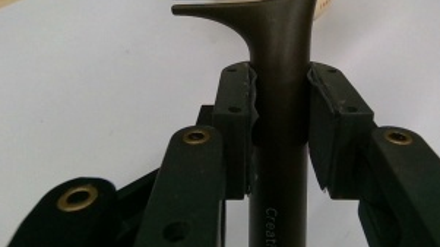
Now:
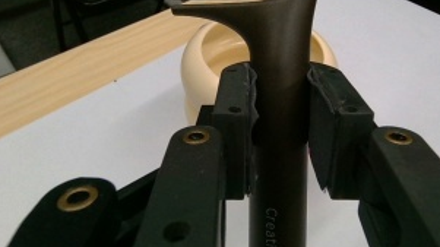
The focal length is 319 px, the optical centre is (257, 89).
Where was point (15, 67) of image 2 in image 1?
hidden
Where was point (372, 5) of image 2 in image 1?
out of view
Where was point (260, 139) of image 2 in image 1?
on the gripper
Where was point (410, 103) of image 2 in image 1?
out of view
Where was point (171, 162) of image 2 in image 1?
on the gripper
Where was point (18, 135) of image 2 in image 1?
out of view
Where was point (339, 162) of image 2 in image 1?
on the gripper
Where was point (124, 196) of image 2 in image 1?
on the gripper
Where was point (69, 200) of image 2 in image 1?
on the gripper
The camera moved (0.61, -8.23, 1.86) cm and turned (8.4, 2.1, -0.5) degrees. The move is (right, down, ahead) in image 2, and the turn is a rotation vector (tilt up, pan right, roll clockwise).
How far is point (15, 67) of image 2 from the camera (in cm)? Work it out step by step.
In image 1: hidden, so can't triangulate
Estimated depth ≈ 116.1 cm
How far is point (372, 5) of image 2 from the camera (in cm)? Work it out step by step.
In image 1: out of view, so can't triangulate
Estimated depth ≈ 45.1 cm
